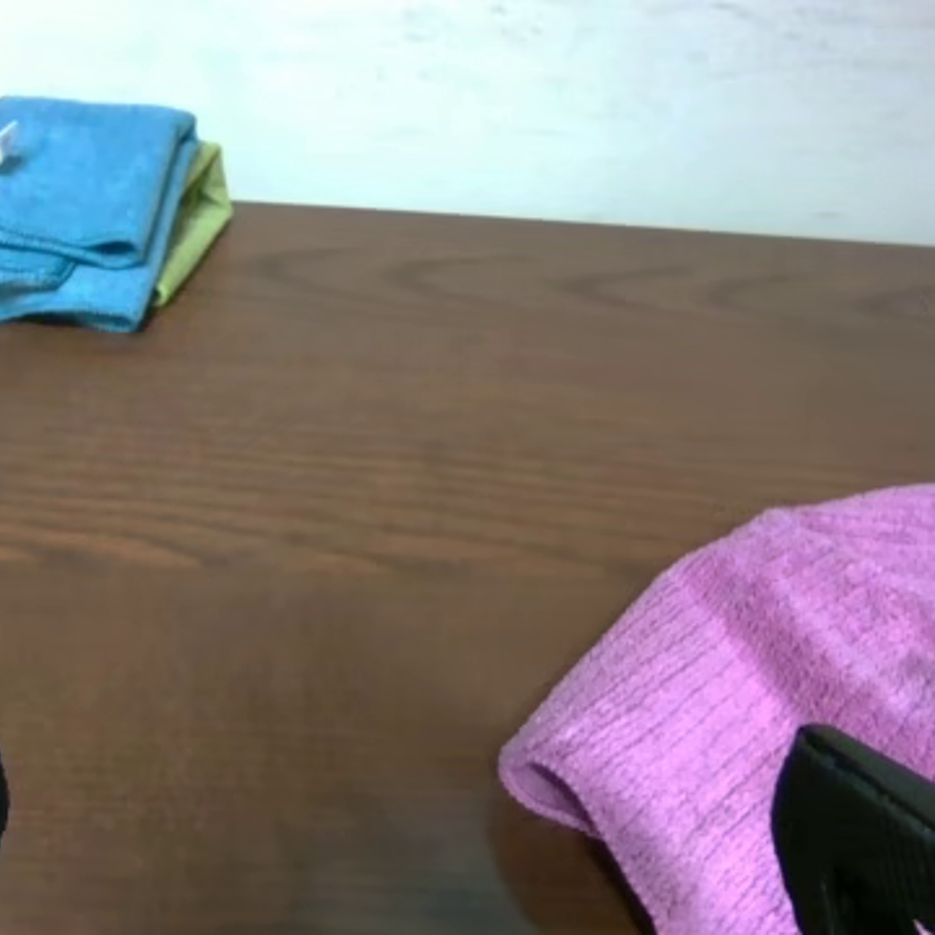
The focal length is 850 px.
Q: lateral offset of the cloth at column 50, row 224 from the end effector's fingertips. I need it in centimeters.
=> 17.2 cm left or so.
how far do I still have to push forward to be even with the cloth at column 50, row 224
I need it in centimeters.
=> The cloth at column 50, row 224 is 37.4 cm ahead.
